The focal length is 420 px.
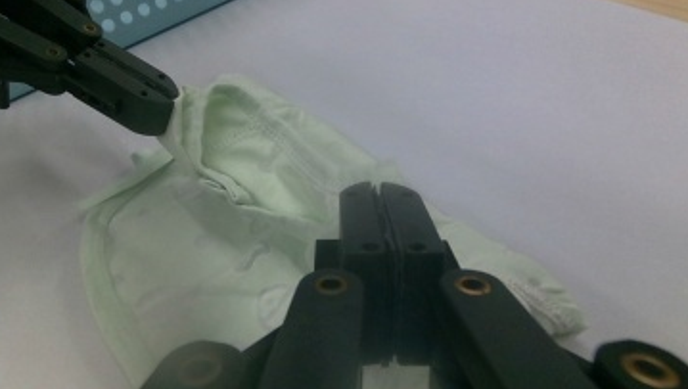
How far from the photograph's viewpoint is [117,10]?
1.027 feet

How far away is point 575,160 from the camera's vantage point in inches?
8.03

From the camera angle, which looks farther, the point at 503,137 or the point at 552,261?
the point at 503,137

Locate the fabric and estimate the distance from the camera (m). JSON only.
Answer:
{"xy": [221, 240], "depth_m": 0.196}

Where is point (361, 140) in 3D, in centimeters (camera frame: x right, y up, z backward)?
(1.0, 3.0, -23.2)

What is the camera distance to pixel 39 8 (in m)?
0.168

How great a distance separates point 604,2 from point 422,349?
1.019ft

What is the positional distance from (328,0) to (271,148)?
0.191 metres

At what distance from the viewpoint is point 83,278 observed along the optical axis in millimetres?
197

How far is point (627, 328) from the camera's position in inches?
5.99

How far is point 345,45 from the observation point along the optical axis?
0.972ft

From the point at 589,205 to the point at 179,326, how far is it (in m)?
0.186

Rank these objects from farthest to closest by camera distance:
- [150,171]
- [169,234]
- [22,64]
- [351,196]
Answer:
[150,171]
[169,234]
[22,64]
[351,196]

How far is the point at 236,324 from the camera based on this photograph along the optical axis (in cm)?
17.0

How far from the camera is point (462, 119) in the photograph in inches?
9.11

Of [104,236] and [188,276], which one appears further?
[104,236]

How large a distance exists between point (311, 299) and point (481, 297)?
0.027m

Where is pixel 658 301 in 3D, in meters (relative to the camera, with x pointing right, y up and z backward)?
(0.118, -0.040, -0.157)
